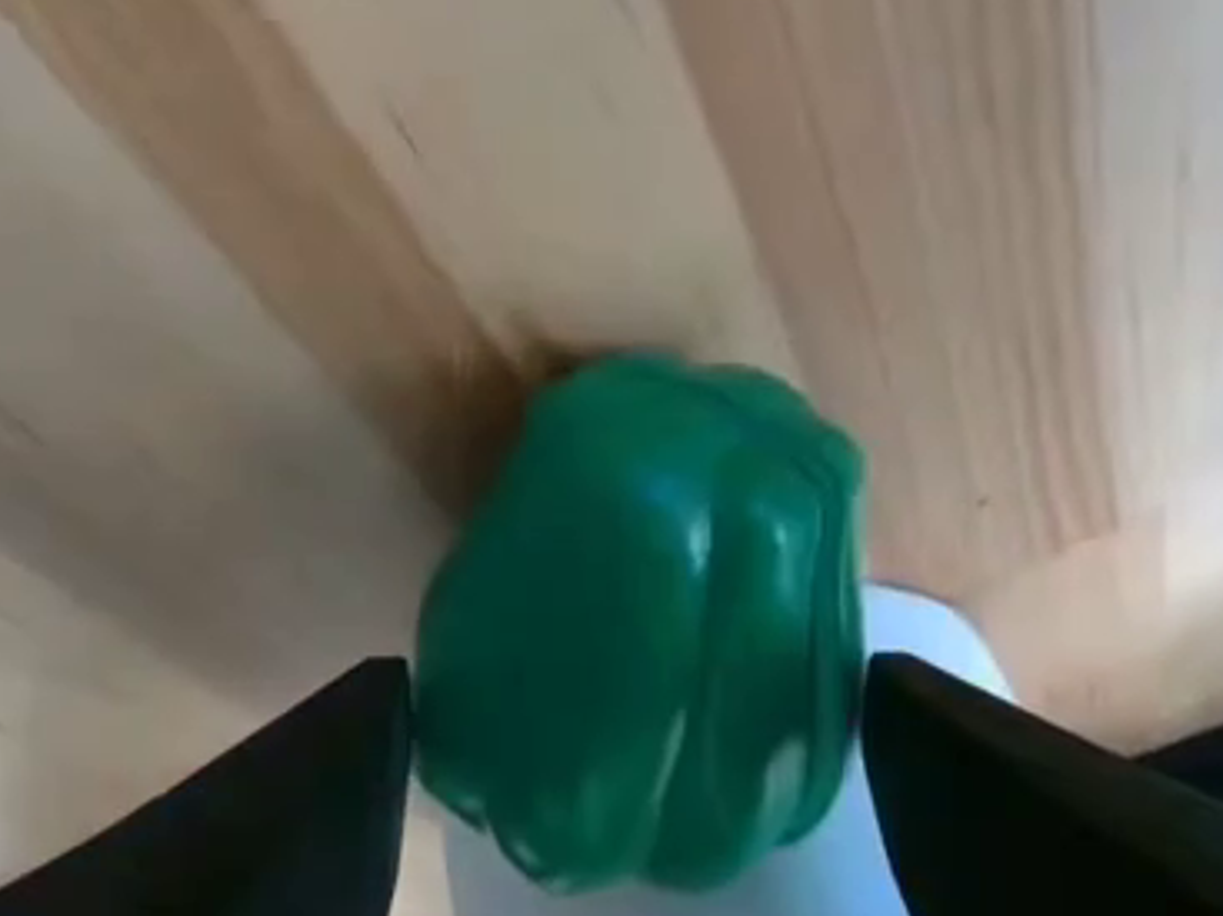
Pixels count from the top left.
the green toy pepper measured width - 4.4 cm
